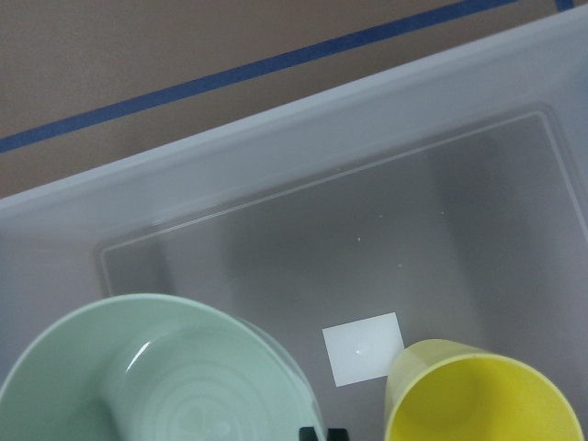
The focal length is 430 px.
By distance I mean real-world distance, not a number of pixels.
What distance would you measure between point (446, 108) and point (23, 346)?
304 mm

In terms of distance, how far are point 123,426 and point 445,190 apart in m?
0.215

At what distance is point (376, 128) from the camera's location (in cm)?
25.2

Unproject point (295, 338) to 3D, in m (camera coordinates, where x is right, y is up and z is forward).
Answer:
(0.001, -0.070, 0.259)

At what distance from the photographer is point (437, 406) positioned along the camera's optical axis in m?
0.246

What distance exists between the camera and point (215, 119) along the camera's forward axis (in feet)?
0.899

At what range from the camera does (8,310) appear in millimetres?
277

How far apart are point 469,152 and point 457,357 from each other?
0.133 meters

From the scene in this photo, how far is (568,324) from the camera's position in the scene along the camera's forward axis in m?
0.244

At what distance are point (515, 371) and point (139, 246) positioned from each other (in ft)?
0.719

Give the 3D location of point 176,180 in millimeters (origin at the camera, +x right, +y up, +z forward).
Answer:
(-58, 21, 211)

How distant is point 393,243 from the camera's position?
25.7cm

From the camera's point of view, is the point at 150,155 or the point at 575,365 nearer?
the point at 150,155

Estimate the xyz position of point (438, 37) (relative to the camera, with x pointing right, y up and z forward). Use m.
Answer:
(0.089, 0.115, 0.264)

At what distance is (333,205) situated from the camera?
262 millimetres

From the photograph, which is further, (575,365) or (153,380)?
(575,365)

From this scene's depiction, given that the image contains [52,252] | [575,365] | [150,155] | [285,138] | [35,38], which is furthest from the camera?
[35,38]

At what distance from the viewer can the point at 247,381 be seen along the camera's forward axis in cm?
20.2

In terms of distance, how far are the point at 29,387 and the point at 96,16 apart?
237 millimetres

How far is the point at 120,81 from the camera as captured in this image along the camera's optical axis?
0.925 feet

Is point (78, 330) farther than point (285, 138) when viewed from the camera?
No

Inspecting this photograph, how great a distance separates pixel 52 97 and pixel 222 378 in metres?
0.219

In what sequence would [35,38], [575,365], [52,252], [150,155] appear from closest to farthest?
[150,155], [575,365], [52,252], [35,38]
